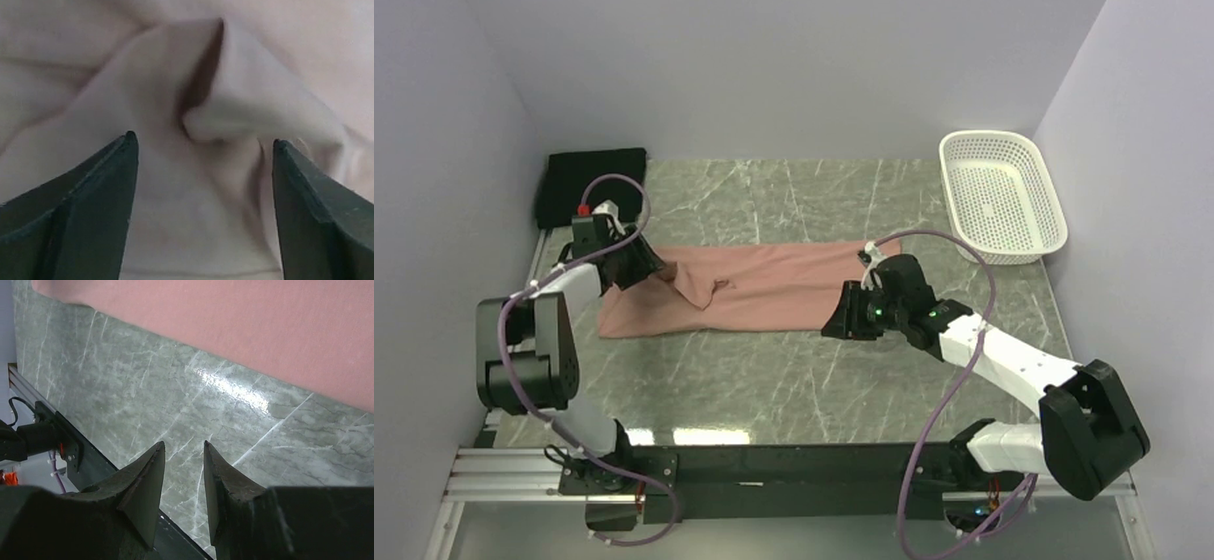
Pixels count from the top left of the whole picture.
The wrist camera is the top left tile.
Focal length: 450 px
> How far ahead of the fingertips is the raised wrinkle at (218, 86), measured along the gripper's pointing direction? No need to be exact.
approximately 2 centimetres
